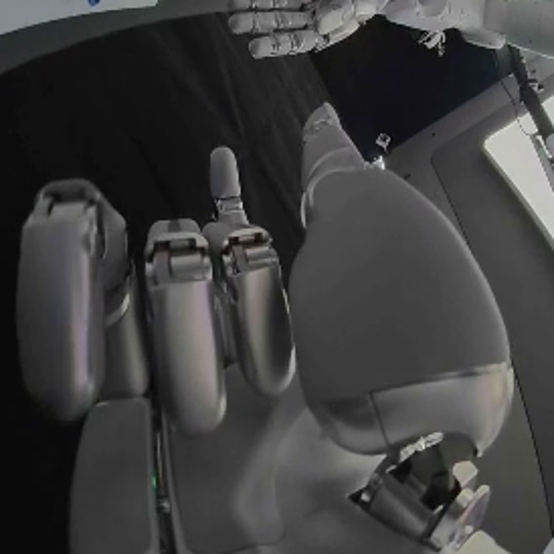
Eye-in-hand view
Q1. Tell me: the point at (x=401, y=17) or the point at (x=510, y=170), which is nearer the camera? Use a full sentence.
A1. From the camera's viewpoint, the closer of the point at (x=401, y=17) and the point at (x=510, y=170) is the point at (x=401, y=17).

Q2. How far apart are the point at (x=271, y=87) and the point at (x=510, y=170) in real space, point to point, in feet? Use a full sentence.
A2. A string stretched from the point at (x=271, y=87) to the point at (x=510, y=170) would measure 6ft.

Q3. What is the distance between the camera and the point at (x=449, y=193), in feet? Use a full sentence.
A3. The point at (x=449, y=193) appears at a camera distance of 6ft.

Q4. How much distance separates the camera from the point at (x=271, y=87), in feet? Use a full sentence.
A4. The range from the camera to the point at (x=271, y=87) is 4ft.

